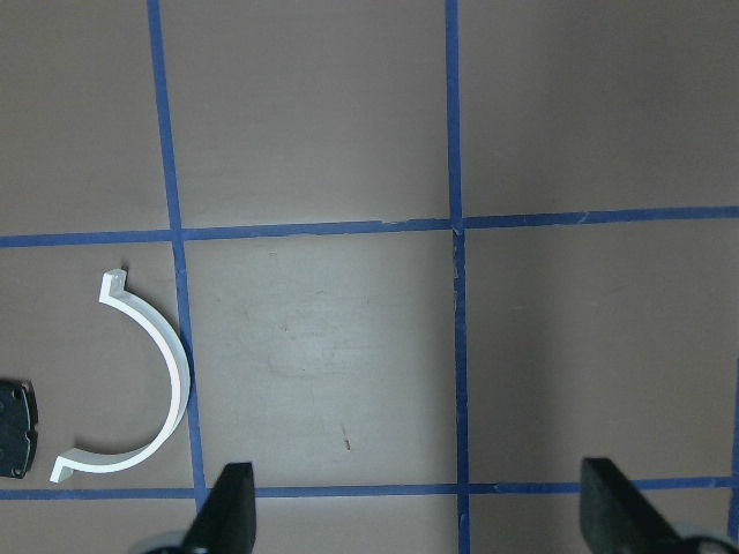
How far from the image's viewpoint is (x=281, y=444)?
487mm

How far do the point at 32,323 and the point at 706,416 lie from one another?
601mm

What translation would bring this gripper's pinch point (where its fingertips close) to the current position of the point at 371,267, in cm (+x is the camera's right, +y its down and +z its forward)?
(-1.4, -6.8, 29.8)

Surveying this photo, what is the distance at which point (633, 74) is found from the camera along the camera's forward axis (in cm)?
42.6

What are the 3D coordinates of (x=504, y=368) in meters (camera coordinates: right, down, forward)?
(0.114, 0.078, 0.467)

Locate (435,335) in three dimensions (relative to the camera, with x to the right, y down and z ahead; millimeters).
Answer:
(55, 49, 465)

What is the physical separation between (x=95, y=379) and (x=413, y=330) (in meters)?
0.292

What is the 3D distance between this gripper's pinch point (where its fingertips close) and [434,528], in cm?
37.6

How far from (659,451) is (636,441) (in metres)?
0.023

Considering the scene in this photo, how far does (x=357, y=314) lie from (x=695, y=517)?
355 mm

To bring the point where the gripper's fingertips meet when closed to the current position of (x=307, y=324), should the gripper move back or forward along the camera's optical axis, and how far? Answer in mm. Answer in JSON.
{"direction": "forward", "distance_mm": 308}

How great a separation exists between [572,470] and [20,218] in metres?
0.534

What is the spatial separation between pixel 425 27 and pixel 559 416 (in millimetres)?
347

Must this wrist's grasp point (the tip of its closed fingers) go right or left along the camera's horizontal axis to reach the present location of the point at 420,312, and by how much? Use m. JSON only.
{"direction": "right", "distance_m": 0.029}

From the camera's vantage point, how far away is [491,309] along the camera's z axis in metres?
0.459

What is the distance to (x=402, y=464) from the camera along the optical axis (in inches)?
19.07

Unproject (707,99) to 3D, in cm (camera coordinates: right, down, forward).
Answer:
(26.7, -14.3, 42.6)

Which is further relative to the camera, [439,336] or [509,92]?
[439,336]

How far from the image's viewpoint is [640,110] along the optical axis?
0.429 m

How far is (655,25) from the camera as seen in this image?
420 millimetres

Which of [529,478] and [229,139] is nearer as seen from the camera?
[229,139]

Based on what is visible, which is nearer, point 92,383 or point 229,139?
point 229,139

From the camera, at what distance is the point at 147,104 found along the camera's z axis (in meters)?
0.446

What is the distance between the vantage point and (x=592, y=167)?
43.8 centimetres

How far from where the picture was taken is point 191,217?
459 mm
